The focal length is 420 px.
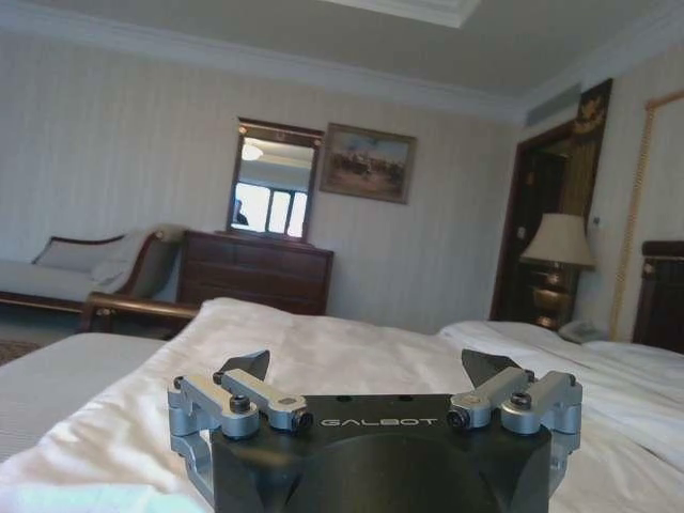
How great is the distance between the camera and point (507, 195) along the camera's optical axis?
3908 millimetres

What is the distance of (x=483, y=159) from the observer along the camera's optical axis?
387.2 centimetres

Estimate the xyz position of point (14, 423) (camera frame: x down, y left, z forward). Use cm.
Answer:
(34.8, 71.2, 90.2)

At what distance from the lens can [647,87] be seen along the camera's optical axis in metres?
2.413

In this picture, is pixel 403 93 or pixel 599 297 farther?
pixel 403 93

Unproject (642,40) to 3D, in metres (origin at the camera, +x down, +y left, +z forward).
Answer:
(-1.335, -1.789, 2.509)

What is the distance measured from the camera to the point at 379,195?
378.5cm

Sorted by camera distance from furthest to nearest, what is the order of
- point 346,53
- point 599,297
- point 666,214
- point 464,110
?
point 464,110 → point 346,53 → point 599,297 → point 666,214

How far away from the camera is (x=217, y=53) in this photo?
3552mm

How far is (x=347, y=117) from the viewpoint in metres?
3.727

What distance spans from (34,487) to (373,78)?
149.18 inches

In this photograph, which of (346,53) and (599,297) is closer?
(599,297)

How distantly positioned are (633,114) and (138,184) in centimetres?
364.0

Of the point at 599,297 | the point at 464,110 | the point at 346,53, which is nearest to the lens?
the point at 599,297

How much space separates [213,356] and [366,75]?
3292mm

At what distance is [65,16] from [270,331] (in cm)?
359.8

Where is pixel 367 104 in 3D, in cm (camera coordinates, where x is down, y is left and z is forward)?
(-140.9, -20.2, 374.0)

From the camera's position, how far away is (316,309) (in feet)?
10.871

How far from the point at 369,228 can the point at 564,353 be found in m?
2.506

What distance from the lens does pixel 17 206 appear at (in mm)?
3466

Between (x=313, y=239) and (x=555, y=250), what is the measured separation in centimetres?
197.3

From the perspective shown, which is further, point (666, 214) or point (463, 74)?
point (463, 74)

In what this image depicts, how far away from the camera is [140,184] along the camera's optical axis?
3568mm
